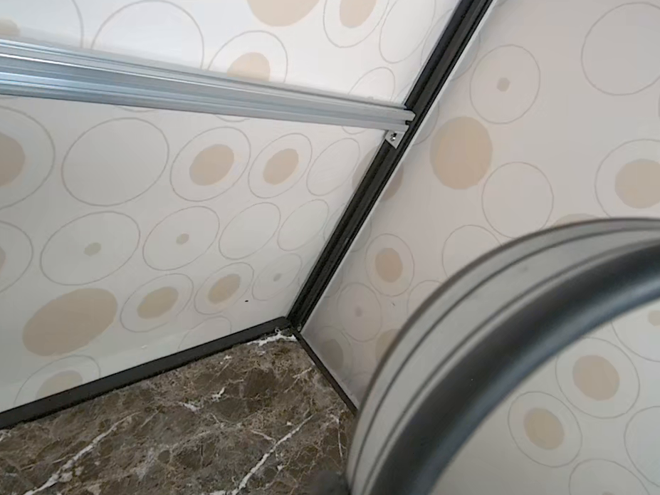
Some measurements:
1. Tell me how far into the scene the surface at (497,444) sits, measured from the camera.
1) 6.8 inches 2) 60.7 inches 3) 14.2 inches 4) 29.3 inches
4
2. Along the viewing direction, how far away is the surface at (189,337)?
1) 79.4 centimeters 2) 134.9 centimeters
1
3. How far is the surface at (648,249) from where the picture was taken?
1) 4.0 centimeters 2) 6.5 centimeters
2
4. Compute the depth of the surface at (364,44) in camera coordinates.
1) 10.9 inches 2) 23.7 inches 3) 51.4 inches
2
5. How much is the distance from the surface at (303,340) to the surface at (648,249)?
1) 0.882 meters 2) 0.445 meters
1
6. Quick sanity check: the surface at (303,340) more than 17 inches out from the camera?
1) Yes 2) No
1
